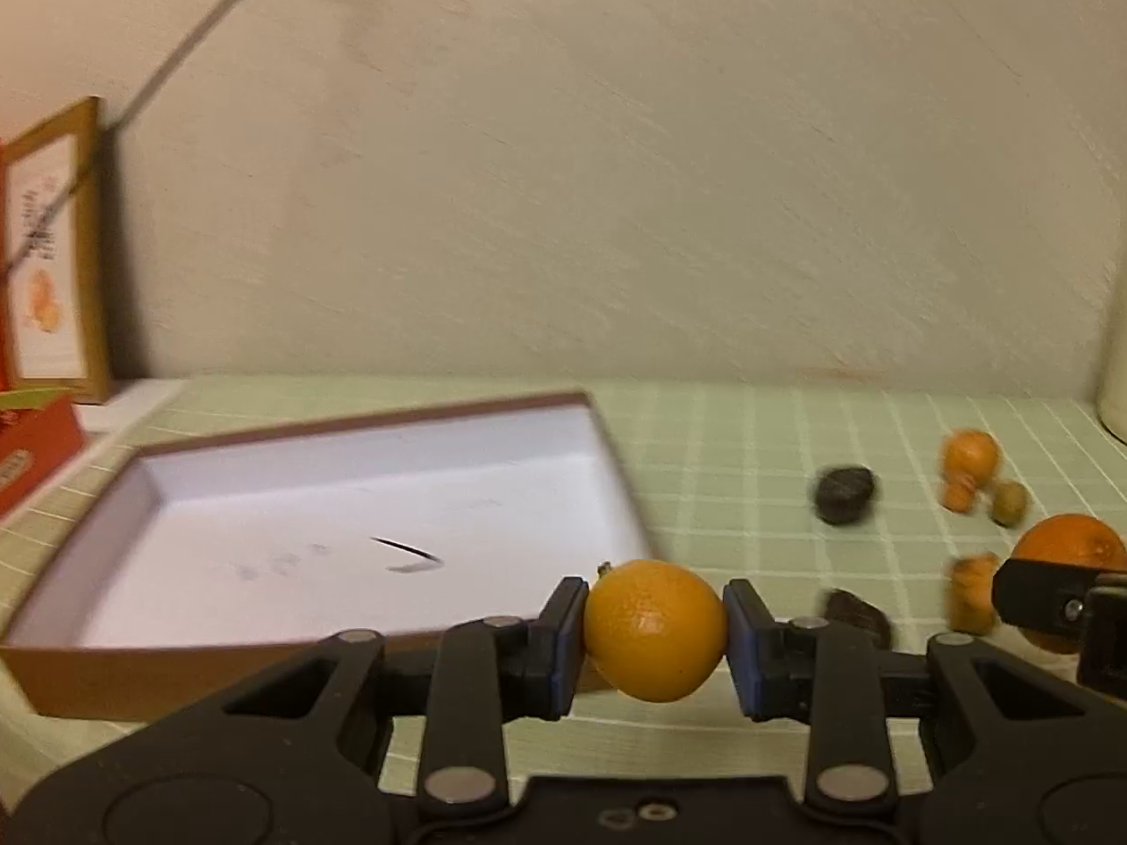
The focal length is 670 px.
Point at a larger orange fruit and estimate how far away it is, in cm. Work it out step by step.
Pixel: (657, 631)
Endpoints: (637, 697), (671, 564)
Apparent size = sqrt((671 - 637)^2 + (697 - 564)^2) = 137 px
Physical size: about 2.9 cm
Depth = focal length * physical size / apparent size = 670 * 2.9 / 137 = 14.2 cm
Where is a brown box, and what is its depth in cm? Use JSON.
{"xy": [220, 554], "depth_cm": 32.4}
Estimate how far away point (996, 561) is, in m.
0.275
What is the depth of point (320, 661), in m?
0.084
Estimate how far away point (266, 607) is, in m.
0.287
